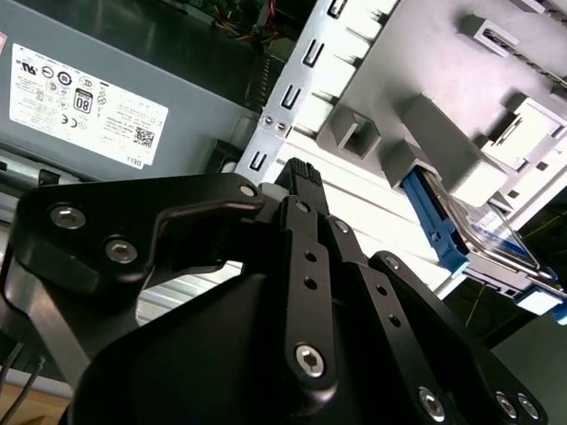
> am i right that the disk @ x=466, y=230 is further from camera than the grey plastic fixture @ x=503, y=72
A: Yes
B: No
B
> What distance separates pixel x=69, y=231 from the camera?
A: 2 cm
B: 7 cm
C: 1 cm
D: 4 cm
B
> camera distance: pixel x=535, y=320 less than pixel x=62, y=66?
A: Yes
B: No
B
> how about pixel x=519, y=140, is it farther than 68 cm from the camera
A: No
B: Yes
A
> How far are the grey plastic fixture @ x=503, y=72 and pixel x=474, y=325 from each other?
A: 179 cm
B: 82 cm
A
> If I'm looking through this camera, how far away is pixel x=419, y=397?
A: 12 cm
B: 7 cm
B
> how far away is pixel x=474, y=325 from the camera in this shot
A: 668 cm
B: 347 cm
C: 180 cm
C
